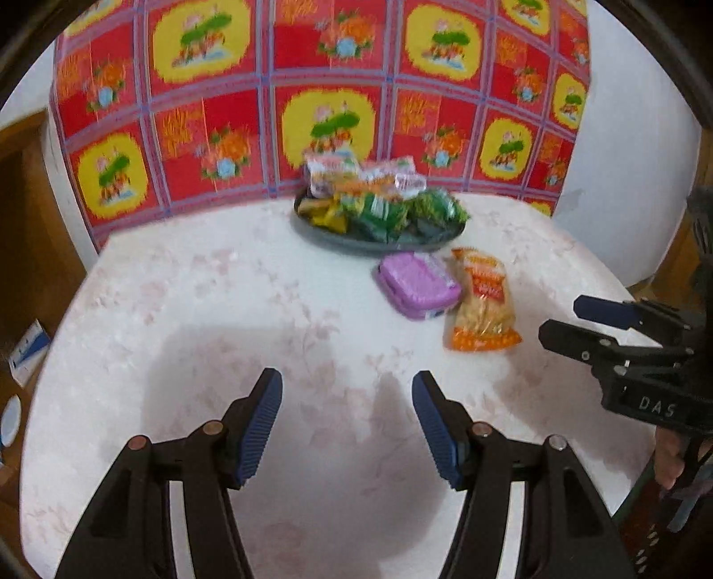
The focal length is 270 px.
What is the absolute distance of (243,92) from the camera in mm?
222

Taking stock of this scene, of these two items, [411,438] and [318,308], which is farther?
[318,308]

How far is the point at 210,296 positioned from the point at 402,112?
1.015 ft

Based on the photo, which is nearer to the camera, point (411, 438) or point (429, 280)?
point (411, 438)

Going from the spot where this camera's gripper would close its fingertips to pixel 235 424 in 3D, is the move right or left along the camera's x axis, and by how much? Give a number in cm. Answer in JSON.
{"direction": "left", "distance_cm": 3.5}

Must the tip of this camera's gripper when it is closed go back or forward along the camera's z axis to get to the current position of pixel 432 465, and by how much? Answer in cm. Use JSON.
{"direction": "back", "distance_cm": 2.2}

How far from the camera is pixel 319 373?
0.15 metres

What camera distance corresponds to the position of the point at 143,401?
121 mm

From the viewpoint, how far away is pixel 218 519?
0.04m

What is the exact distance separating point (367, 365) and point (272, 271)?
0.11 metres

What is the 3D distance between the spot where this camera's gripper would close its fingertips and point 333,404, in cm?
1.8

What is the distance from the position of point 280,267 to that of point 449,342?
0.14 m

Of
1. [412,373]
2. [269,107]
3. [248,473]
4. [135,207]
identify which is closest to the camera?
[248,473]

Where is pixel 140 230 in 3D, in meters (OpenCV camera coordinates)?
(-0.262, -0.093, 0.266)

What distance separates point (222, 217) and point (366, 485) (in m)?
0.29

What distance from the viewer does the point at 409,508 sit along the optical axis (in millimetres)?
94

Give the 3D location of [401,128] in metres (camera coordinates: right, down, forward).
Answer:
(0.073, -0.228, 0.296)

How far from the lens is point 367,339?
0.535 feet

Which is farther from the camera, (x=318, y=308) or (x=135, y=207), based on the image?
(x=135, y=207)

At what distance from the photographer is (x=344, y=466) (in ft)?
0.36

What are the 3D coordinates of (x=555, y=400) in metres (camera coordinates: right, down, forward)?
(0.133, 0.062, 0.127)

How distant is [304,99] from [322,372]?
29.3 centimetres

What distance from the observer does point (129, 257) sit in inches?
8.83

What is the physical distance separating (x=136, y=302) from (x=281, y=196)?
224mm

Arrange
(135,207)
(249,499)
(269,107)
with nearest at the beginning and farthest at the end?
1. (249,499)
2. (269,107)
3. (135,207)

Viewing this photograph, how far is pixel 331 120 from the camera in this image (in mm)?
273

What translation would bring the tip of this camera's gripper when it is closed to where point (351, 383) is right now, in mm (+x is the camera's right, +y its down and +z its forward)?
(3, 8, 11)
